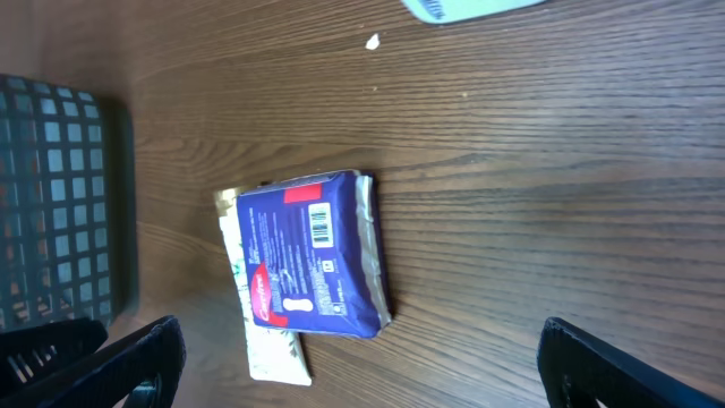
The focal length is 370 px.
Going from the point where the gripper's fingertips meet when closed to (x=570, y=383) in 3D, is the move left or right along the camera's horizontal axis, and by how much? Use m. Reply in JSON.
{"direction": "right", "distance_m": 0.047}

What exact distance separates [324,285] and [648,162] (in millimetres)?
220

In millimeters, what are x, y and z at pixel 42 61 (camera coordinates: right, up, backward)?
(-592, 262, -679)

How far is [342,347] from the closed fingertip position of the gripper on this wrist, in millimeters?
276

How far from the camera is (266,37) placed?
357 mm

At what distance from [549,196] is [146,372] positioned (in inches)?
9.26

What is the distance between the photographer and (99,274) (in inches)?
20.01

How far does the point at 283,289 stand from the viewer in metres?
0.300

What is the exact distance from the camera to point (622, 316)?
222 millimetres

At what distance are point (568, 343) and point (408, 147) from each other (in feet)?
0.720

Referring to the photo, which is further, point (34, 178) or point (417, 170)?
point (34, 178)

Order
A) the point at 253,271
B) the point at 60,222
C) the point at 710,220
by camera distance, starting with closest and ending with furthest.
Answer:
the point at 710,220, the point at 253,271, the point at 60,222

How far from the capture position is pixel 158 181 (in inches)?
19.67

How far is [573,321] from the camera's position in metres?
0.237

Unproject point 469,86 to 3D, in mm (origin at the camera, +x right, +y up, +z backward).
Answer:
(77, 81, -256)

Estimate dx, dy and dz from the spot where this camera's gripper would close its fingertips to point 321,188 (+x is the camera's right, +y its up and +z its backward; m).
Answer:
(-0.028, 0.045, -0.178)

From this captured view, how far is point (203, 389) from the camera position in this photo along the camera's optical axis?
501mm

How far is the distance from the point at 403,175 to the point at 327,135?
8.3 cm

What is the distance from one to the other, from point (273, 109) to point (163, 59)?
0.683 ft

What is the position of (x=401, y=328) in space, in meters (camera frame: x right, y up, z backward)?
(0.036, -0.107, -0.311)

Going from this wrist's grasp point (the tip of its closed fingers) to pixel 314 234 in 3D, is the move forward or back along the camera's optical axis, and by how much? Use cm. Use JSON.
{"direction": "forward", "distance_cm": 18.1}

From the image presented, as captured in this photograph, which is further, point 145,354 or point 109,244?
point 109,244

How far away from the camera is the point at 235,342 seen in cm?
44.6

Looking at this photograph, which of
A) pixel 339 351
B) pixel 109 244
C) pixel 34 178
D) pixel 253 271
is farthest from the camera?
pixel 109 244

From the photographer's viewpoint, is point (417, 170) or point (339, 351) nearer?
point (417, 170)

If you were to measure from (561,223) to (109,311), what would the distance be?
0.592 metres

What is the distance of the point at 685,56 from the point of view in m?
0.193
